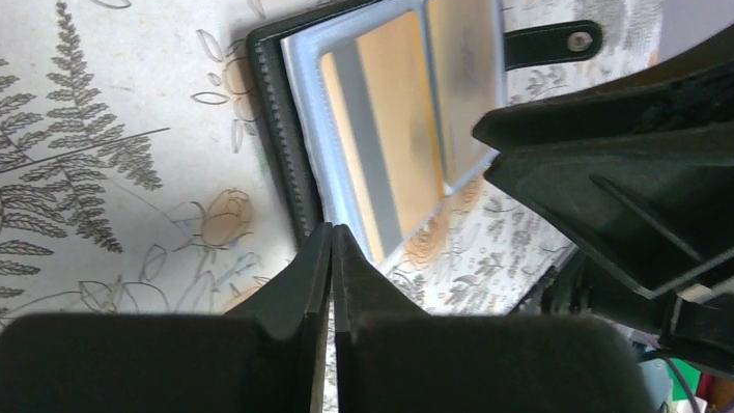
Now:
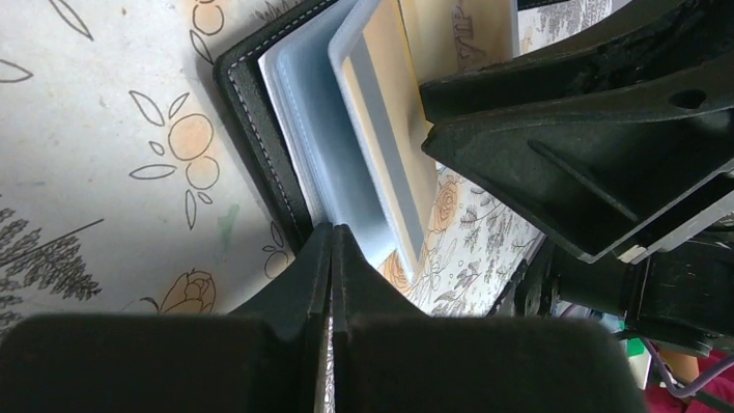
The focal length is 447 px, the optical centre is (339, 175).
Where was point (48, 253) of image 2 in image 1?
[127, 145]
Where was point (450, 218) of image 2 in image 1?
[473, 202]
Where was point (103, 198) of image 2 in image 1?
[171, 111]
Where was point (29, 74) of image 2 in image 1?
[129, 4]
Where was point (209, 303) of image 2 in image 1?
[246, 221]
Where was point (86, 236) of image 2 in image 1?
[155, 138]
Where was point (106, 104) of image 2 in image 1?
[180, 36]
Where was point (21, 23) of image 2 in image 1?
out of view
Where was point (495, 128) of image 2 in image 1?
moved
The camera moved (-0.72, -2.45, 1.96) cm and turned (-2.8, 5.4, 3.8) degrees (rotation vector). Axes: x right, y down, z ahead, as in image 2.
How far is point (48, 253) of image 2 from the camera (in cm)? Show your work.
Same point in image 1: (127, 145)
Lens distortion: small
Without the rotation = (127, 145) rotated by (2.8, -5.4, -3.8) degrees = (69, 137)
Parallax in y = 137 - 253 = -116 px
Pixels from centre = 137 - 175 = -38 px
Depth = (focal length · move down - pixels from centre · move ahead) / parallax = (447 · (-2.45) - (-38) · 1.96) / (-116) = (-1095.15 - (-74.48)) / (-116) = -1020.67 / (-116) = 8.8 cm
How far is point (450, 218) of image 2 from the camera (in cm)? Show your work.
Same point in image 1: (473, 202)
Lens distortion: small
Without the rotation = (473, 202) rotated by (2.8, -5.4, -3.8) degrees = (429, 172)
Parallax in y = 172 - 218 = -46 px
Pixels from centre = 172 - 175 = -3 px
Depth = (focal length · move down - pixels from centre · move ahead) / parallax = (447 · (-2.45) - (-3) · 1.96) / (-46) = (-1095.15 - (-5.88)) / (-46) = -1089.27 / (-46) = 23.7 cm
